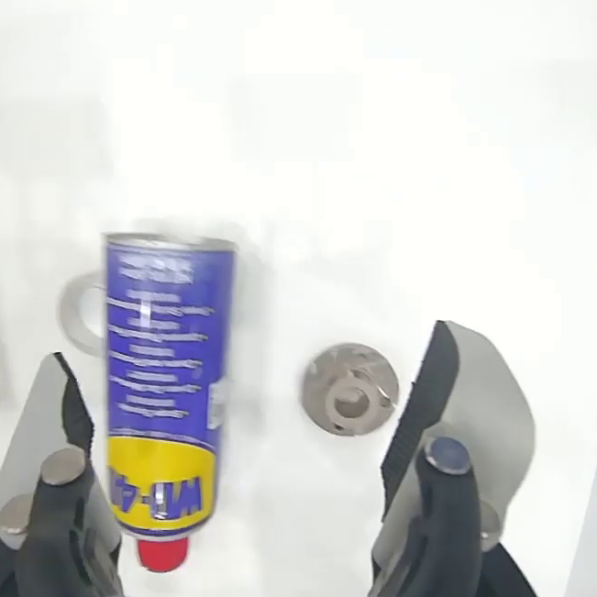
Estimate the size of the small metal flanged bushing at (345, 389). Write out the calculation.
Physical size ≈ 5.4 cm
Edges: (302, 389), (398, 389)
Size in pixels = 398 − 302 = 96 px
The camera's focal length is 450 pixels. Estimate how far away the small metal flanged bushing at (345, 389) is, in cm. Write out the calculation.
Depth = focal length × physical size / size in pixels = 450 × 5.4 / 96 = 25.3 cm
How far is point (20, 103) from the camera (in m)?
0.25
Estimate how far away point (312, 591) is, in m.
0.30
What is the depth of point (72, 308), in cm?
27.4
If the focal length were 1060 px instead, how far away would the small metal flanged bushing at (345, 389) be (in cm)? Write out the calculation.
Depth = focal length × physical size / size in pixels = 1060 × 5.4 / 96 = 59.6 cm
